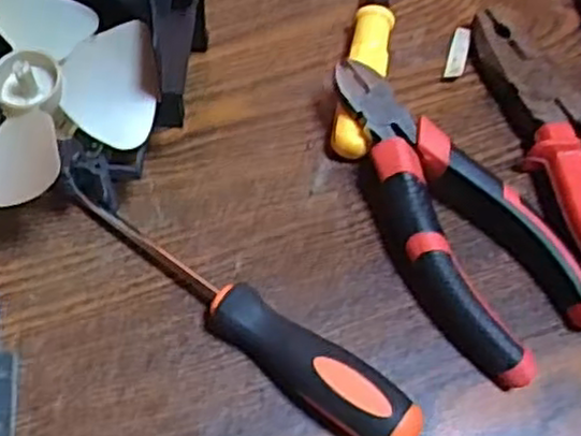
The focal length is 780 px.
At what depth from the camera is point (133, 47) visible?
1.050ft

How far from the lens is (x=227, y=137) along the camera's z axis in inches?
15.04

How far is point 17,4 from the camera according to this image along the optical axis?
1.211 feet

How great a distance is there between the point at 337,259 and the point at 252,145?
0.071m

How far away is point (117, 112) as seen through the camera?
1.064 ft

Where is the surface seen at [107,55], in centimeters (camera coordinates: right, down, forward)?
(-7.7, -6.8, 32.1)

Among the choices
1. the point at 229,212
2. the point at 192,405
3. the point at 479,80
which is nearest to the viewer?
the point at 192,405

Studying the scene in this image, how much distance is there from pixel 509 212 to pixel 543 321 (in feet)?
0.162

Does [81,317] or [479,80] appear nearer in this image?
[81,317]

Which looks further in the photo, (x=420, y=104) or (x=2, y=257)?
(x=420, y=104)

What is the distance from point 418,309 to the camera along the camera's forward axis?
0.348 m

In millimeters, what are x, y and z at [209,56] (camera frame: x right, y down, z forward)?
(-42, -84, 402)

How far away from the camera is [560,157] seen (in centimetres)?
36.4

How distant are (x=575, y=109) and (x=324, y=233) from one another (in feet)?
0.423

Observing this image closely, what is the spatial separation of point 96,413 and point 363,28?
0.224 metres

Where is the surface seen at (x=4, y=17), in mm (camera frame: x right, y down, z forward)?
(-140, -98, 369)

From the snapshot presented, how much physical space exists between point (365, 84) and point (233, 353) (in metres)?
0.136

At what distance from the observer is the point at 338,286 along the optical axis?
0.352m

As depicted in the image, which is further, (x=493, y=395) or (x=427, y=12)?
(x=427, y=12)

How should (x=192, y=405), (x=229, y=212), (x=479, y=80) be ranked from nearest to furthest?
(x=192, y=405) → (x=229, y=212) → (x=479, y=80)

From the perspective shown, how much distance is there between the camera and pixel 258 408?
0.326 meters

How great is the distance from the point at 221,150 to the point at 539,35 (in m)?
0.175

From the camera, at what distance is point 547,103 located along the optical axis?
37.9cm
